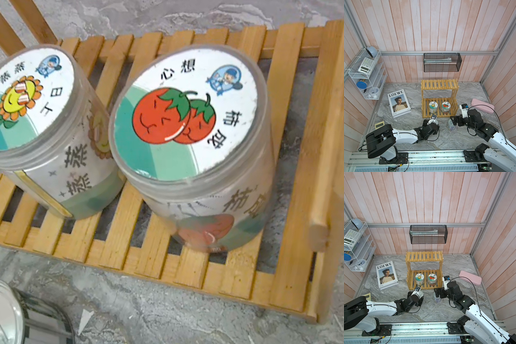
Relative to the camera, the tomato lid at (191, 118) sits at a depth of nineteen centimetres.
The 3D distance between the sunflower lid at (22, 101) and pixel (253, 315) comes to twenty centimetres.
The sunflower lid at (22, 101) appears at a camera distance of twenty-four centimetres.
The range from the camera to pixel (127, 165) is nineteen centimetres.
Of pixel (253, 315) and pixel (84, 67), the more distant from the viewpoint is pixel (84, 67).
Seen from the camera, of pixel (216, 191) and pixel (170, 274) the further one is pixel (170, 274).
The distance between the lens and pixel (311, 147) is twenty-six centimetres.
